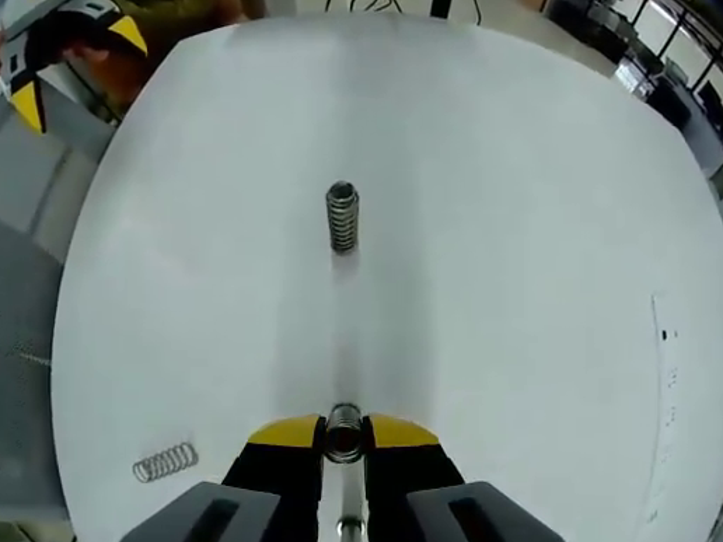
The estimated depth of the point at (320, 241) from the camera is 18.7 centimeters.
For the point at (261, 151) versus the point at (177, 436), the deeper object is the point at (261, 151).
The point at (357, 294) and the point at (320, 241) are 4.2 centimeters apart.
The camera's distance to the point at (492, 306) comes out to 17.8 centimeters.
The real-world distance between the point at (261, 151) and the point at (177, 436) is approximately 21.5 centimeters.
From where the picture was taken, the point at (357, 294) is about 17.6 centimeters away.
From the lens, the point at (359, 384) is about 15.9 centimeters away.
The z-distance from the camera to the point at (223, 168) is 20.6 centimeters.
